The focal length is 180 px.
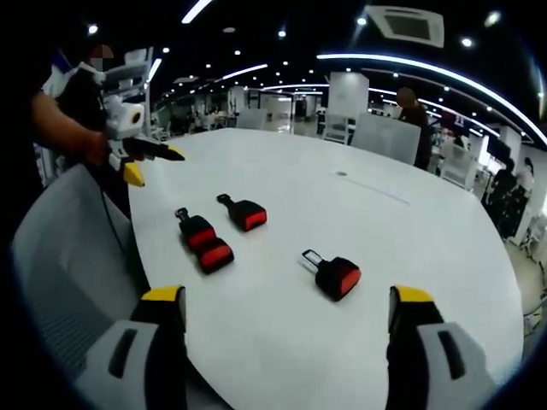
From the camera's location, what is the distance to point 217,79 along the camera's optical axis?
186.29 inches

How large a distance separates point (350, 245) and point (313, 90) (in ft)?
20.739

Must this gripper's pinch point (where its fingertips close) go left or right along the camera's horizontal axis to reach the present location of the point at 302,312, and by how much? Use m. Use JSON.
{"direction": "right", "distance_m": 0.022}

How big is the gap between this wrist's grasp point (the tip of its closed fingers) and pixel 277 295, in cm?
9.6

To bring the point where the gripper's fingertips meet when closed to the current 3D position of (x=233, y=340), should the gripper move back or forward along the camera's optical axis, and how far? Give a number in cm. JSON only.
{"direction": "forward", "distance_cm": 2.8}

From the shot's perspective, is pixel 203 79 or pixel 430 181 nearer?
pixel 430 181

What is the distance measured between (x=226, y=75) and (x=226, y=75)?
1.20 inches

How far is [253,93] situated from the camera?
17.809ft

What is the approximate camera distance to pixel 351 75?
3600 millimetres

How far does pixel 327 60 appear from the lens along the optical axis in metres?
3.431

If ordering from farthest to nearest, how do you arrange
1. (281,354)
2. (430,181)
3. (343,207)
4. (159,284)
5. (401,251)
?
(430,181)
(343,207)
(401,251)
(159,284)
(281,354)

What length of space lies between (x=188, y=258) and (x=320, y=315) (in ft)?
0.686

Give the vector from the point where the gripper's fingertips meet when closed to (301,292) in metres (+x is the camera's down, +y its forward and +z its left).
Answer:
(0.045, 0.089, -0.023)

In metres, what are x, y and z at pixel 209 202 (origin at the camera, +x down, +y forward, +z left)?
(-0.017, 0.399, 0.164)

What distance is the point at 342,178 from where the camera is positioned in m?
0.562

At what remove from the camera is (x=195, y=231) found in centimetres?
25.9

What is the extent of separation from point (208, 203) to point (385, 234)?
1.286ft

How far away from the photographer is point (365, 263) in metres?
0.256

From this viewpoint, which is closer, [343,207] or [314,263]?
[314,263]

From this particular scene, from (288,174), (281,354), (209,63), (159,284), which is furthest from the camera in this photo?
(209,63)

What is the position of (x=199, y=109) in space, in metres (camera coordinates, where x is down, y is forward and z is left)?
(-3.497, 5.145, 2.808)

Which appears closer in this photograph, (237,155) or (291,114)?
(237,155)

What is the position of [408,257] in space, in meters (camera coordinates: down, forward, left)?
(0.087, 0.261, -0.235)

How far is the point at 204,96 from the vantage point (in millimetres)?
5019

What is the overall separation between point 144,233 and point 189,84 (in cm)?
662.6

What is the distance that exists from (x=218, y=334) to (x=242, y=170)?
0.518 meters

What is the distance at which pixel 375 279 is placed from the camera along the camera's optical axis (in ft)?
0.744
